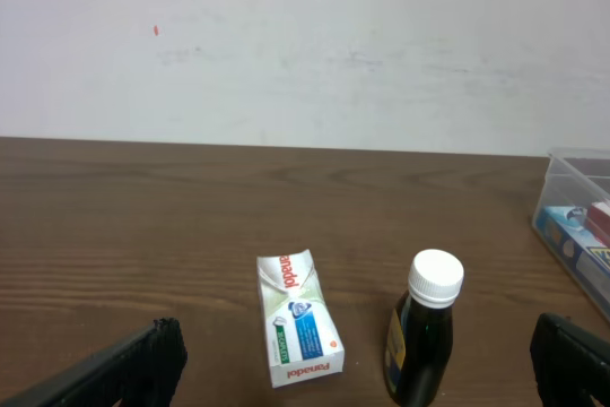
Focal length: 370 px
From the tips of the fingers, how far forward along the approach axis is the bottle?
Roughly 89 mm ahead of the tips.
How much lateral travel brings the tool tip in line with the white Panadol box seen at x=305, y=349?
About 29 mm left.
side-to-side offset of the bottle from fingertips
Should be 42 mm right.
